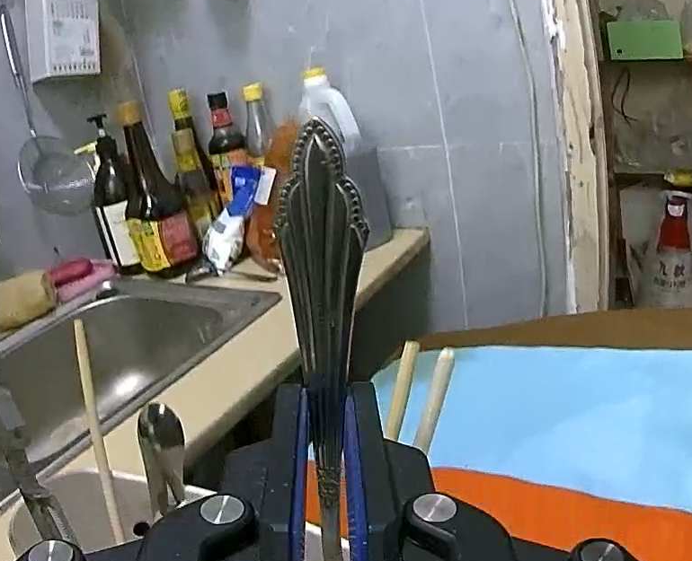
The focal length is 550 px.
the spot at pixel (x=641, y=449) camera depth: 307 mm
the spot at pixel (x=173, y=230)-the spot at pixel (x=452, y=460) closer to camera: the spot at pixel (x=452, y=460)
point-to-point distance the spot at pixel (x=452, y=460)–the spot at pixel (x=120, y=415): 299 mm
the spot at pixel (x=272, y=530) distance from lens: 75 mm
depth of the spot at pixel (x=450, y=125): 709 mm
